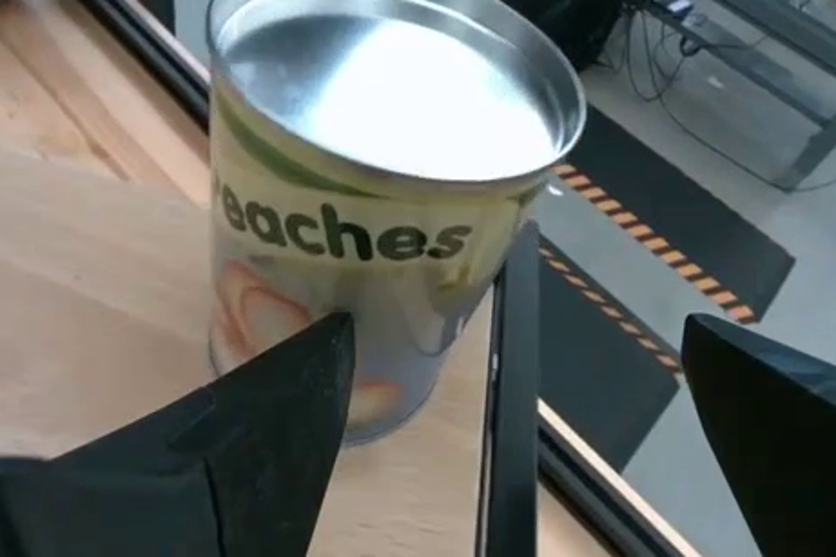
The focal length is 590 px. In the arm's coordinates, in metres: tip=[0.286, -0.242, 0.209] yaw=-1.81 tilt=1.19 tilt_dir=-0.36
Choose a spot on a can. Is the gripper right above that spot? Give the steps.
Can: at (398, 100)
Spot straight below the gripper: (438, 483)
Error right in the image ≈ -0.034 m
Error up in the image ≈ 0.020 m
Image right, in the arm's axes = (cos(yaw), sin(yaw)) = (cos(-1.81), sin(-1.81)) = (-0.237, -0.972)
Image up, in the arm's axes = (-sin(yaw), cos(yaw)) = (0.972, -0.237)
Move = error right * image right + error up * image up = -0.034 * (-0.237, -0.972) + 0.020 * (0.972, -0.237) = (0.027, 0.028) m
Goal = tip + move = (0.286, -0.242) + (0.027, 0.028) = (0.313, -0.214) m
Length of the move = sqrt(0.027^2 + 0.028^2) = 0.039 m
Lined up (within 0.02 m)? 0.039 >= 0.02, so no
